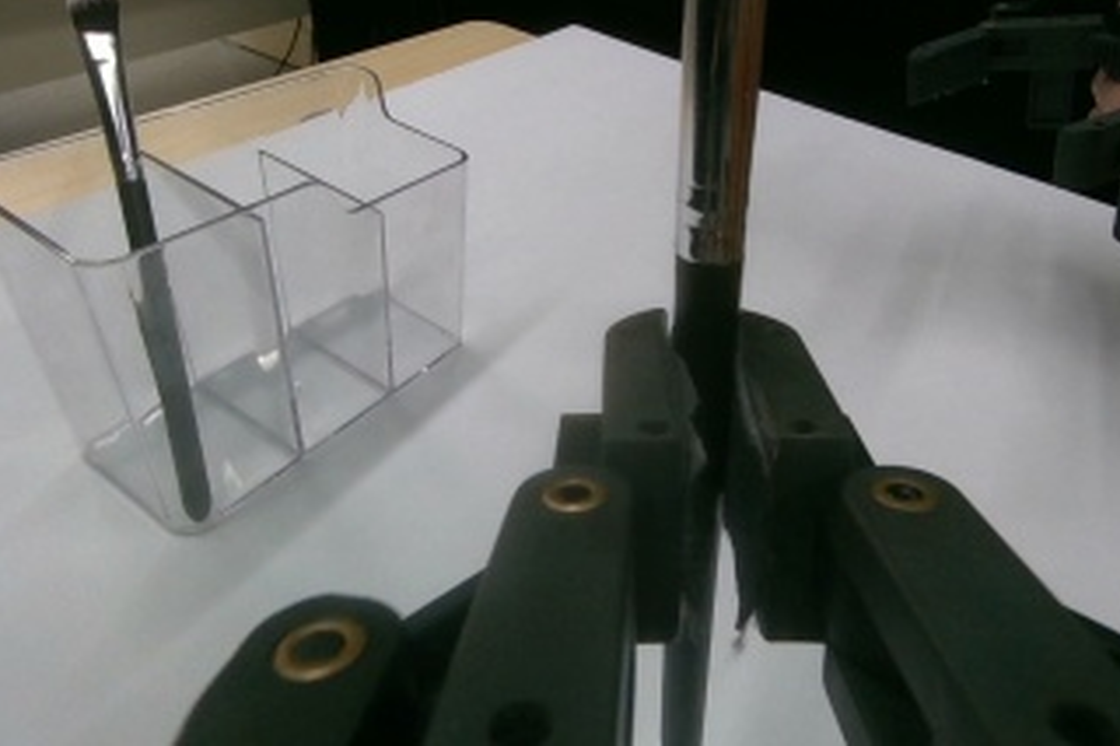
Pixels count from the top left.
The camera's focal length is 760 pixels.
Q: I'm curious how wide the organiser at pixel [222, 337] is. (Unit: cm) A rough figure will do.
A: Around 14 centimeters
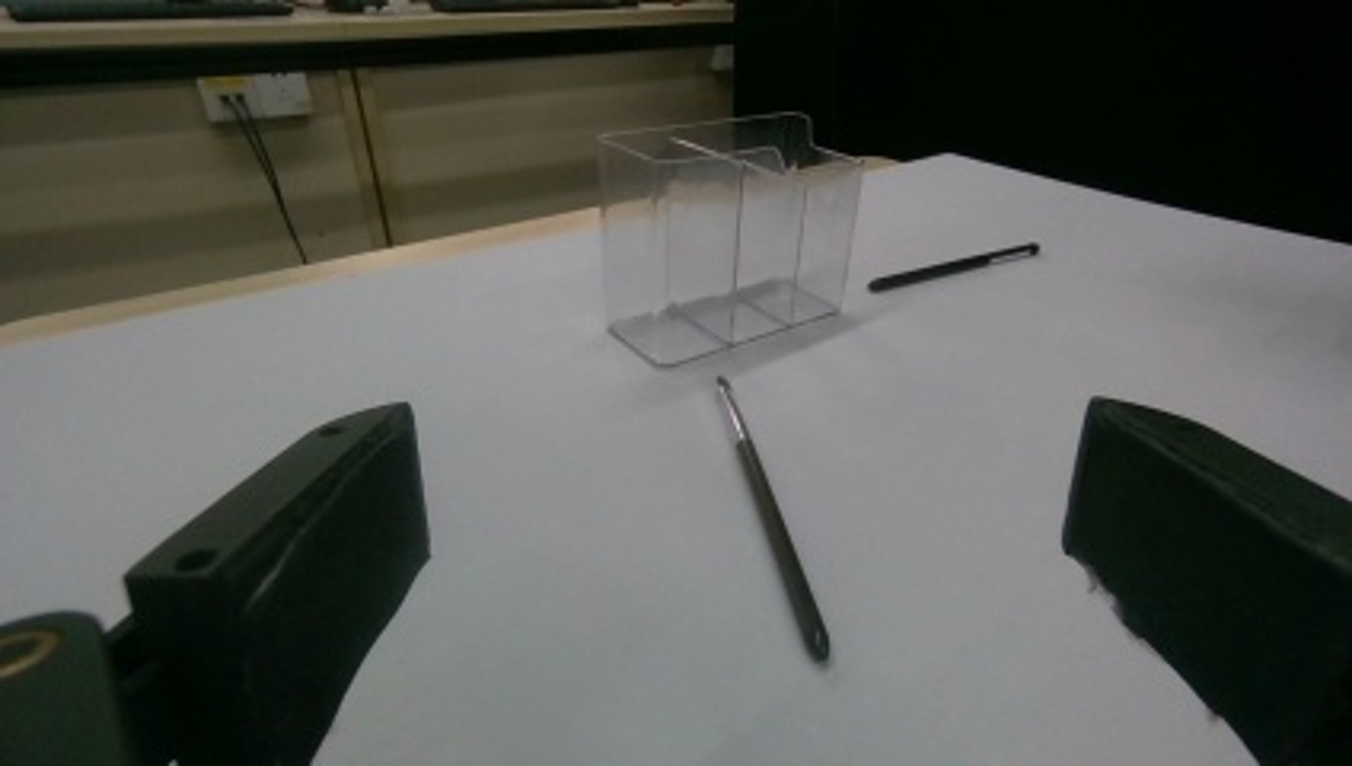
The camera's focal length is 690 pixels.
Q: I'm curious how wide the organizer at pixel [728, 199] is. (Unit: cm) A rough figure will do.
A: Around 13 centimeters
